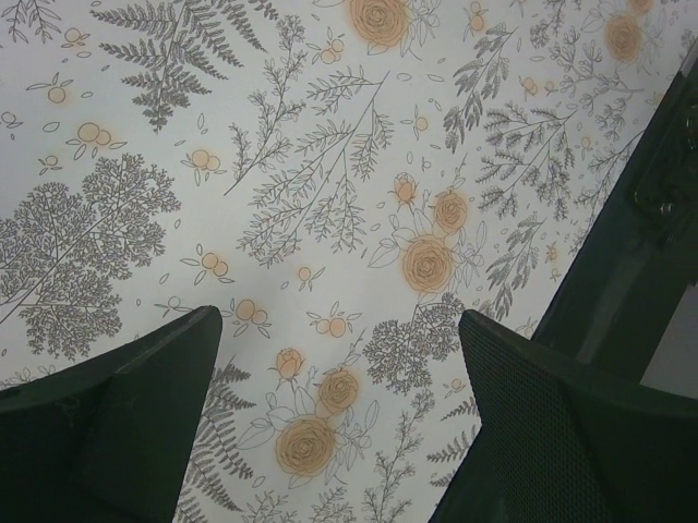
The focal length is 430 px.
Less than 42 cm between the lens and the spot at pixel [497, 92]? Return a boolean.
true
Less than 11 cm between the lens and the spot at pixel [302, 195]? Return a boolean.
false
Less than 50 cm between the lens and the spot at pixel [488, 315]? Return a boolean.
true
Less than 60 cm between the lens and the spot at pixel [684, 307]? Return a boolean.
true
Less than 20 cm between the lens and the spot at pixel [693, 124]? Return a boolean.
false
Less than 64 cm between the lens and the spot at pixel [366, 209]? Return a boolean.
true
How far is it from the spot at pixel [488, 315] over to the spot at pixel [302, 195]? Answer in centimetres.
16.3 cm
